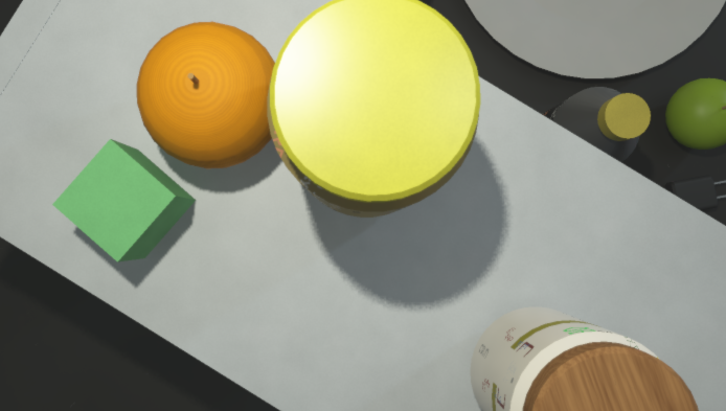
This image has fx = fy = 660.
What's the distance to the jar near (581, 393) from the camera position, in centimetres? Leave out the unit. Answer: 23.5
Looking at this photo, would you say the plug near (697, 191) is nearer to the camera than the cube near (123, 202)? Yes or no? Answer: No
So how far away from us is pixel (721, 112) in this picture, in centimetres? Leave out the unit. Answer: 54.8
Farther one, pixel (403, 306) or pixel (583, 123)? Answer: pixel (583, 123)
What's the distance from my viewpoint to pixel (711, 82), in centimetres? Leave out the unit. Answer: 55.9
